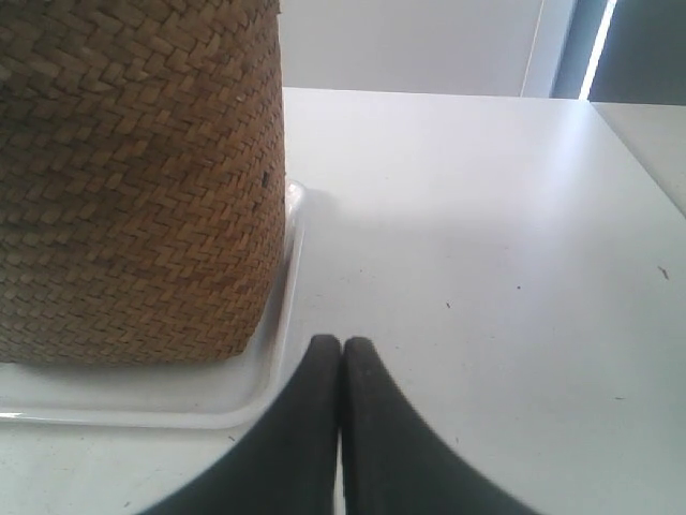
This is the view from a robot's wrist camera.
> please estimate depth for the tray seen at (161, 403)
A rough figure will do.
29 centimeters
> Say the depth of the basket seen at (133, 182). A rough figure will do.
22 centimeters
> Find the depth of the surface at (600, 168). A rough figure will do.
53 centimeters
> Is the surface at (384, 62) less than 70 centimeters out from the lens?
No
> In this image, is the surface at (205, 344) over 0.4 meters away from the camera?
No
